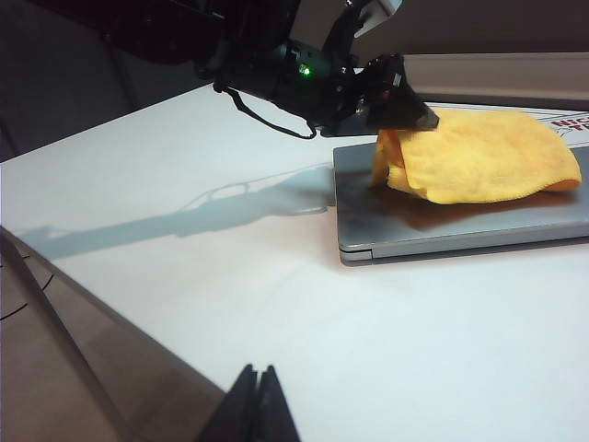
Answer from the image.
**Figure out the distance from the fingertips to the yellow rag.
A. 33.5 cm
B. 17.6 cm**
A. 33.5 cm

